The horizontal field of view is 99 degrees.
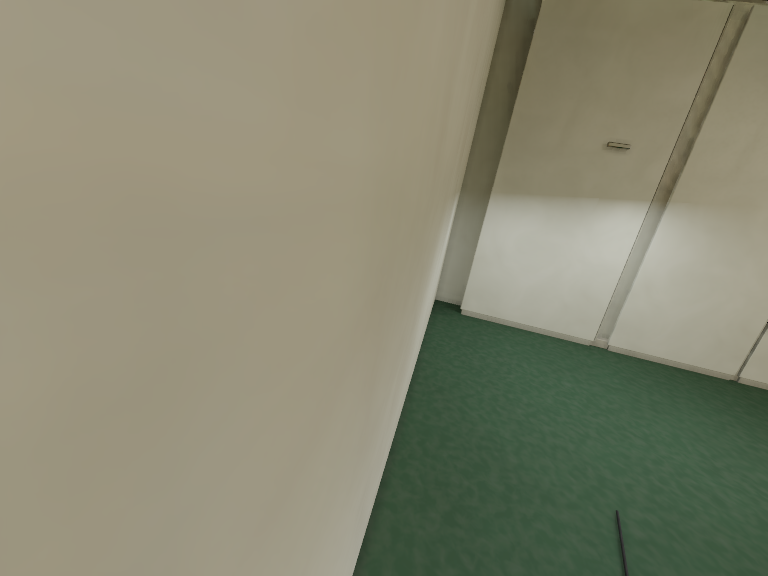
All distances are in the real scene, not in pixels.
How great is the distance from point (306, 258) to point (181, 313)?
6.5 centimetres

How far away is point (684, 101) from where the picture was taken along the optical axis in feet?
7.66

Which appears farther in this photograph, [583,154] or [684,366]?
[684,366]

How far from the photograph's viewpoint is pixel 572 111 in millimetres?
2502

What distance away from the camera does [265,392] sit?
131mm

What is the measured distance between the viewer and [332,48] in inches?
4.63

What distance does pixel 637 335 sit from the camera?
2815 mm

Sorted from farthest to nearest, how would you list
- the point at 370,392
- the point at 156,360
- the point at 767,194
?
the point at 767,194, the point at 370,392, the point at 156,360

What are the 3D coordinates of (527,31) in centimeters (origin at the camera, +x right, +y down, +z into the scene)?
(115.6, -206.7, 264.8)

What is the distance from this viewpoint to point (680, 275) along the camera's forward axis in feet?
8.60

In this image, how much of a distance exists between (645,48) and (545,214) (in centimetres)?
125.2

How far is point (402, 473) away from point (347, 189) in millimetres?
1381

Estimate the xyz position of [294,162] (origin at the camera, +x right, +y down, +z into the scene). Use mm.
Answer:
(-30, -42, 111)

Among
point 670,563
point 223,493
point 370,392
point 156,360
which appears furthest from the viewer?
point 670,563

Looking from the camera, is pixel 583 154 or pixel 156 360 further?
pixel 583 154

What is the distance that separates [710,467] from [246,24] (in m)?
2.50

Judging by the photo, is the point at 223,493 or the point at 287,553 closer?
the point at 223,493

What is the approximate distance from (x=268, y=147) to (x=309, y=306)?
0.08m

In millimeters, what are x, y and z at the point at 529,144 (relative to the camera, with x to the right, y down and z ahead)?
(1163, -1147, 2626)

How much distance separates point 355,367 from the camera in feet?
0.95

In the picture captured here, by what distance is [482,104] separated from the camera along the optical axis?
9.372ft

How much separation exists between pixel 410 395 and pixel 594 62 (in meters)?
2.69

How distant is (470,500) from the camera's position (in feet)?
4.06
